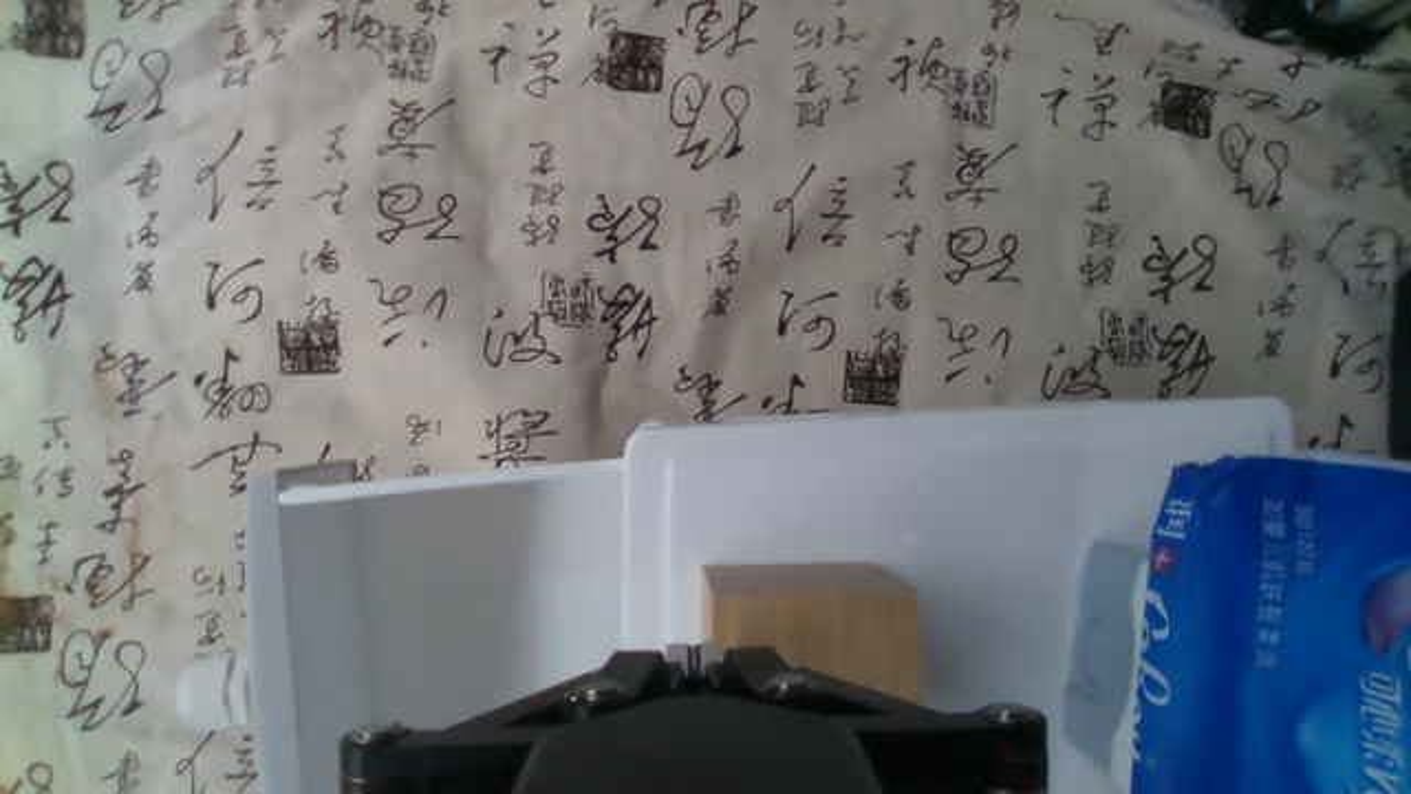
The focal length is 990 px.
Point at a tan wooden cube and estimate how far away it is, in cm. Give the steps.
Position in the image: (830, 609)
Endpoints: (704, 580), (920, 641)
Apparent size = sqrt((920 - 704)^2 + (641 - 580)^2) = 224 px
True size: about 6.6 cm
Distance = focal length * true size / apparent size = 990 * 6.6 / 224 = 29.2 cm
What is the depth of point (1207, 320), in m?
0.553
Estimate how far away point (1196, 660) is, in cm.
24.1
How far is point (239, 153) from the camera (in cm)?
52.3
